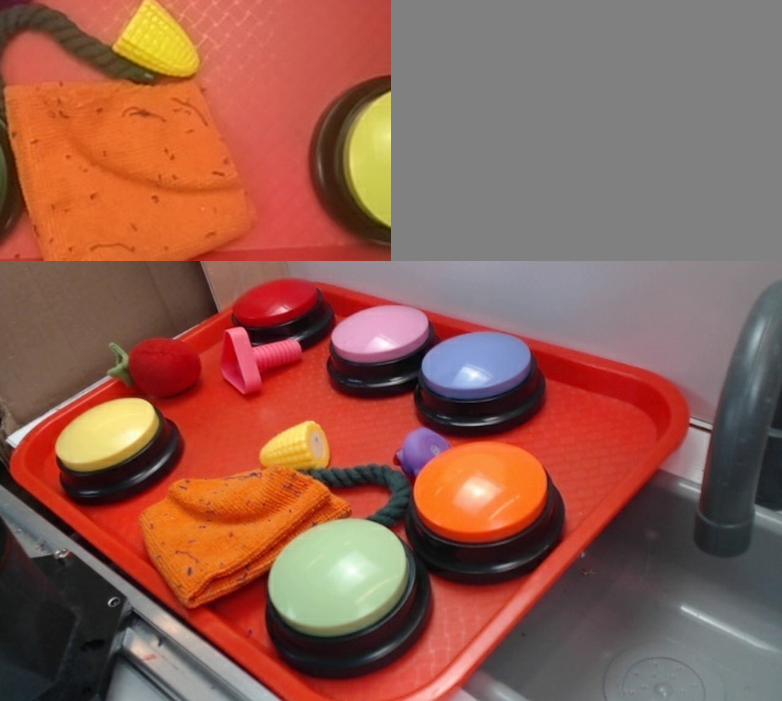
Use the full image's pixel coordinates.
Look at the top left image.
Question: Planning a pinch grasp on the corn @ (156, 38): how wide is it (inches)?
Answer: About 1 inch.

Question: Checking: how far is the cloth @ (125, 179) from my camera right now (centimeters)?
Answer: Its depth is about 27 centimeters.

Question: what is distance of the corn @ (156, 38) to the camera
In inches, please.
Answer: The depth is 11 inches.

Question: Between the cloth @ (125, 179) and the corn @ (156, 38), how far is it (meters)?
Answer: That's roughly 0.07 meters.

